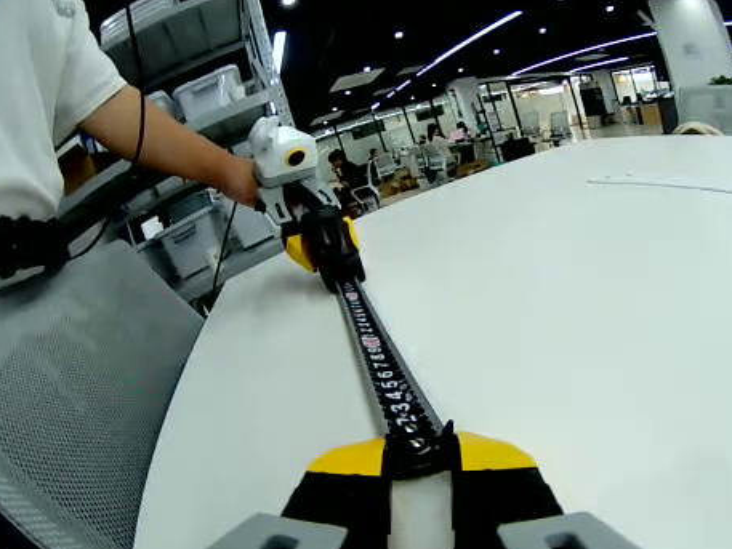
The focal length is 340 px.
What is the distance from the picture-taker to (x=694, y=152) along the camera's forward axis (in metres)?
0.374

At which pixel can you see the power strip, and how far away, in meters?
[686,184], 0.256 meters

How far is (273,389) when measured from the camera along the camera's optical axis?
0.219m

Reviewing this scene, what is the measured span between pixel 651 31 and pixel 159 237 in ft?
22.356

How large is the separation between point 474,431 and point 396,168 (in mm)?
5607

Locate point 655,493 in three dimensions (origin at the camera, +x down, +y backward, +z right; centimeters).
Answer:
(7.0, -5.9, 8.6)

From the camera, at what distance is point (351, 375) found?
20.2 cm

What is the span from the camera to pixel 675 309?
0.405 ft

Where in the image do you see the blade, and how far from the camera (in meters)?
[385, 362], 0.181 meters

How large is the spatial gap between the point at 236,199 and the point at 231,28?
1.429 m

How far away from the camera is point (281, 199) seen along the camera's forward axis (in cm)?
41.8

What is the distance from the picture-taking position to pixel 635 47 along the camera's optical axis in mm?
3444

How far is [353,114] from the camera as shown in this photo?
5418mm

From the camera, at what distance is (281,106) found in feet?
3.521

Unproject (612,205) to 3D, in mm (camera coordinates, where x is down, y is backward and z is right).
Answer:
(-77, -289, 260)

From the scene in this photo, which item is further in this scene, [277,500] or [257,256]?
[257,256]

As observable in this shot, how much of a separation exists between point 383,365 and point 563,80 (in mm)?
6473

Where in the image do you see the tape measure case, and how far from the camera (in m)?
(327, 240), 0.343 m

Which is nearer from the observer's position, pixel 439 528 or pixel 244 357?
pixel 439 528

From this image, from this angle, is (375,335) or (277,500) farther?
(375,335)
